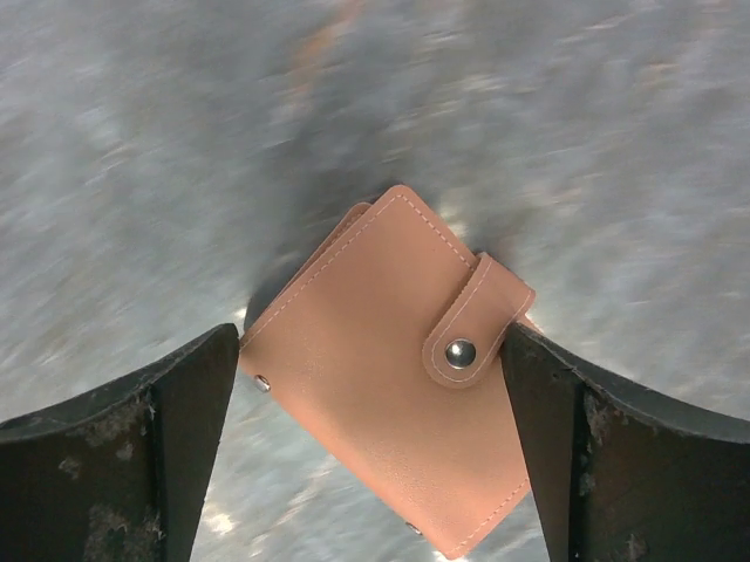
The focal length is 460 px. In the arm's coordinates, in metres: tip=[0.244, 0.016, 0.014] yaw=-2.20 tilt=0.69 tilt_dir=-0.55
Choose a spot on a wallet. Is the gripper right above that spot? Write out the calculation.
Wallet: at (376, 345)
Spot straight below the gripper: (366, 336)
Error right in the picture ≈ 0.004 m
Error up in the picture ≈ -0.002 m
Picture right, in the arm's axes = (cos(yaw), sin(yaw)) = (cos(-2.20), sin(-2.20)) = (-0.589, -0.808)
Picture up, in the arm's axes = (-sin(yaw), cos(yaw)) = (0.808, -0.589)
Move = error right · picture right + error up · picture up = 0.004 · (-0.589, -0.808) + (-0.002) · (0.808, -0.589) = (-0.004, -0.002) m
New position = tip + move = (0.244, 0.016) + (-0.004, -0.002) = (0.240, 0.014) m
Distance to move = √((-0.004)² + (-0.002)²) = 0.004 m
Lined up (within 0.02 m)? 0.004 < 0.02, so yes
